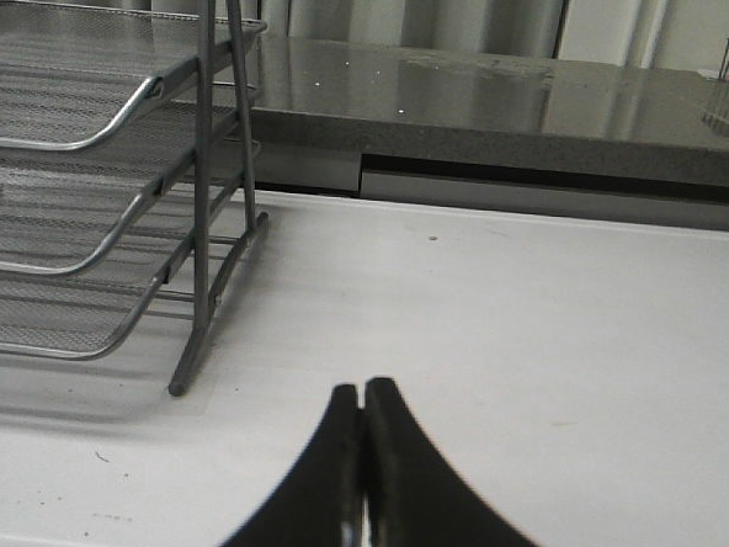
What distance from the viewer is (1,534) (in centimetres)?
29.0

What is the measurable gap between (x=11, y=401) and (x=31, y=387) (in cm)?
1.4

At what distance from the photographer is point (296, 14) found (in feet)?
3.84

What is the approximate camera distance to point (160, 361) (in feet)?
1.35

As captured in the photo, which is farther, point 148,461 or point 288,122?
point 288,122

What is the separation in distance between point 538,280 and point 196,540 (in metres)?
0.38

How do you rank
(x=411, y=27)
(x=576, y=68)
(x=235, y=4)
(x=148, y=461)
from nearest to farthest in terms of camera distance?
(x=148, y=461), (x=235, y=4), (x=576, y=68), (x=411, y=27)

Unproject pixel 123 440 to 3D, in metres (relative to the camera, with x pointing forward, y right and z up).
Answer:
(0.347, -0.137, -0.094)

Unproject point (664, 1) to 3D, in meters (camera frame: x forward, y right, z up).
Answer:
(1.085, 0.534, 0.484)

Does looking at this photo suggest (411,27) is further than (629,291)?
Yes

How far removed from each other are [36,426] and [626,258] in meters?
0.53

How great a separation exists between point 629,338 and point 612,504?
0.599 ft

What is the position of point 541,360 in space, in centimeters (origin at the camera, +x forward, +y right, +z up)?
(44.9, 13.0, -6.4)

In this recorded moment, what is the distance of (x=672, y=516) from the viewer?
13.07 inches

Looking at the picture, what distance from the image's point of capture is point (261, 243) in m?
0.58

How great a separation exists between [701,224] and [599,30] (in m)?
0.59

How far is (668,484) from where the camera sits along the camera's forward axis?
35.1 centimetres

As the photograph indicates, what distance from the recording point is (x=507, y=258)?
23.29 inches

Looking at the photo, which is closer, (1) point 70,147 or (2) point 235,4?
(1) point 70,147

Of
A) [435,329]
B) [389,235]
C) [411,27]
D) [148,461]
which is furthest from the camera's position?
[411,27]

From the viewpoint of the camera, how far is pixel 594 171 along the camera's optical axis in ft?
2.16

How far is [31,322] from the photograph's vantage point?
0.42 m

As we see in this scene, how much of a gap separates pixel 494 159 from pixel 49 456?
50.5 cm
